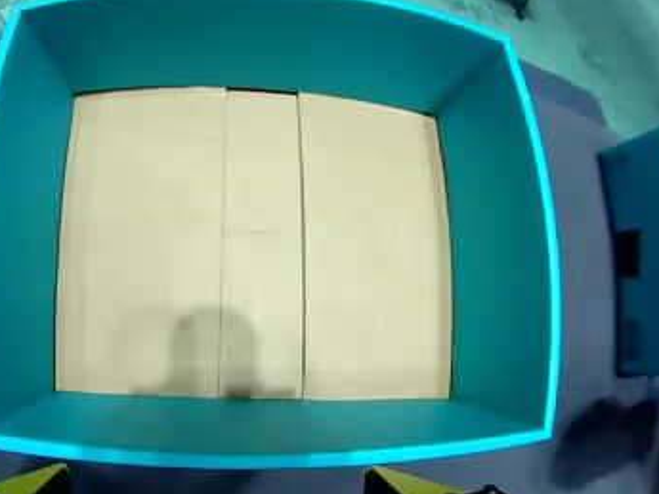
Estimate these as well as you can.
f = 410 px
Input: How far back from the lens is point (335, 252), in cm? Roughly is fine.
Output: 35 cm.
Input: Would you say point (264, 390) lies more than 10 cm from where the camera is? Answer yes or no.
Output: Yes.
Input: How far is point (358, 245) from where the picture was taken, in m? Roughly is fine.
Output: 0.35 m.
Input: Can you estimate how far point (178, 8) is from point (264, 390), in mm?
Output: 304 mm.
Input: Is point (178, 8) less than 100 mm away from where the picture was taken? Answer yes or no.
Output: No.
